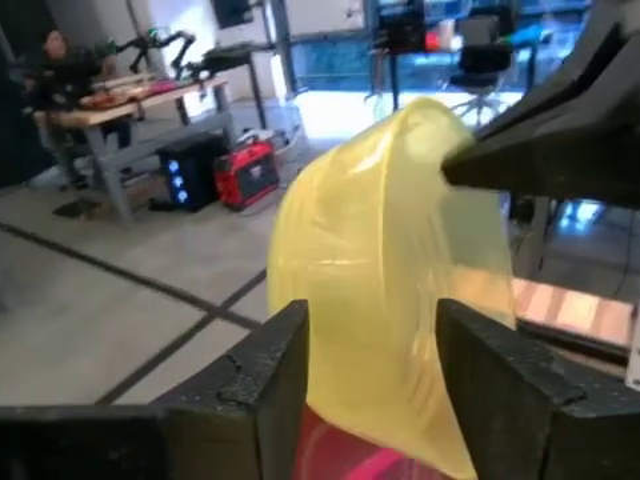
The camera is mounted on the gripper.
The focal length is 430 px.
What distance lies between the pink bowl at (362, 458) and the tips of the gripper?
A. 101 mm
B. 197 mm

B

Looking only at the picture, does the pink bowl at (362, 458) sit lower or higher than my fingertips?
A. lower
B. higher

A

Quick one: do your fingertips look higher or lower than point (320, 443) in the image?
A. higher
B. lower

A

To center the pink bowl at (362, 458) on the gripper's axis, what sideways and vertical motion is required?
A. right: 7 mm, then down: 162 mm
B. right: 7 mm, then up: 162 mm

A

